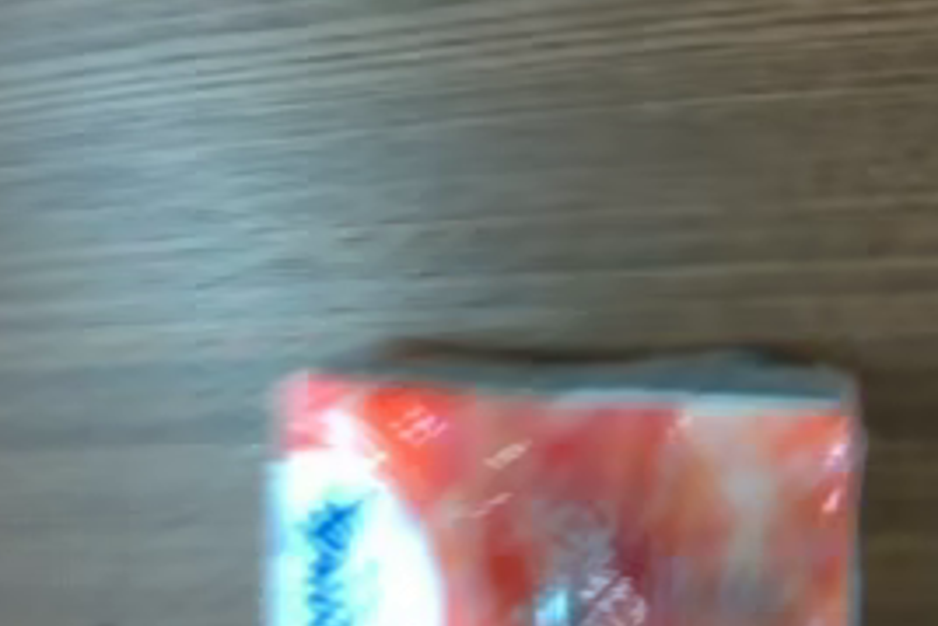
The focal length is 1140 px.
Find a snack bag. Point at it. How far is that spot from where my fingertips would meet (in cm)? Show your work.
Where the fingertips would meet: at (519, 591), depth ≈ 9.5 cm
Snack bag: at (568, 529), depth ≈ 13.4 cm
Forward = object depth − fingertip depth = 13.4 − 9.5 = 3.9 cm
Right of the fingertips ≈ 0.6 cm
Down from the fingertips ≈ 0.7 cm
Straight-line distance = √(forward² + right² + down²) = √(3.9² + 0.6² + 0.7²) = 4.0 cm
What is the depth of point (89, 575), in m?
0.19
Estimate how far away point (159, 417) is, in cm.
18.3
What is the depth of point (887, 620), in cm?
15.4
